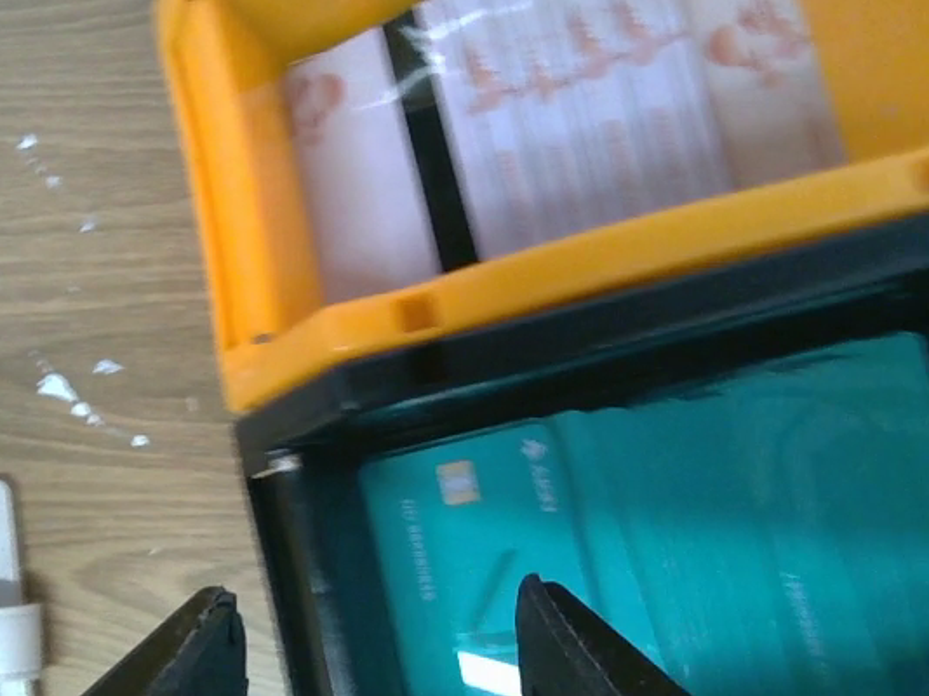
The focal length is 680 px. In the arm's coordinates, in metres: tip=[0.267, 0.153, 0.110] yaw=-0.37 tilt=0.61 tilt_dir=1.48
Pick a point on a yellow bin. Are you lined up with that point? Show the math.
Yellow bin: pixel (230, 25)
Spot straight below the gripper: (444, 555)
Offset right in the image ≈ -0.049 m
Offset up in the image ≈ 0.138 m
Image right, in the arm's axes = (cos(yaw), sin(yaw)) = (cos(-0.37), sin(-0.37)) = (0.932, -0.362)
Image up, in the arm's axes = (-sin(yaw), cos(yaw)) = (0.362, 0.932)
Move = offset right * image right + offset up * image up = -0.049 * (0.932, -0.362) + 0.138 * (0.362, 0.932) = (0.004, 0.146) m
New position = tip + move = (0.267, 0.153) + (0.004, 0.146) = (0.271, 0.299) m
Length of the move = sqrt(0.004^2 + 0.146^2) = 0.146 m
Lined up (within 0.02 m)? 0.146 >= 0.02, so no
